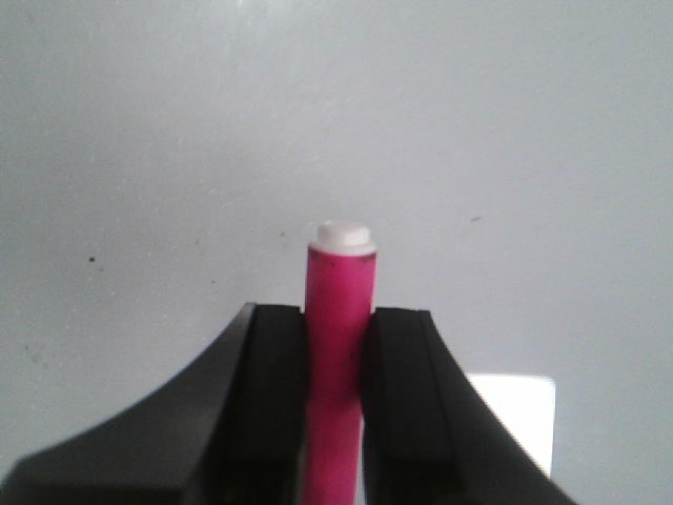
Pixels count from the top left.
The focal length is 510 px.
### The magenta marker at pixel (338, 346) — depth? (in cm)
Somewhere near 10.9 cm.

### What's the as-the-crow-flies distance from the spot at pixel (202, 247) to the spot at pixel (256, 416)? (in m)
Somewhere around 0.111 m.

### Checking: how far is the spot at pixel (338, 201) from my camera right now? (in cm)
Close to 18.6 cm.

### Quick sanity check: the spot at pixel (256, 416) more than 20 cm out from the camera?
No

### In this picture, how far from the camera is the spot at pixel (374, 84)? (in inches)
Maybe 7.3 in.

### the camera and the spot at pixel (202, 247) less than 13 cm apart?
No

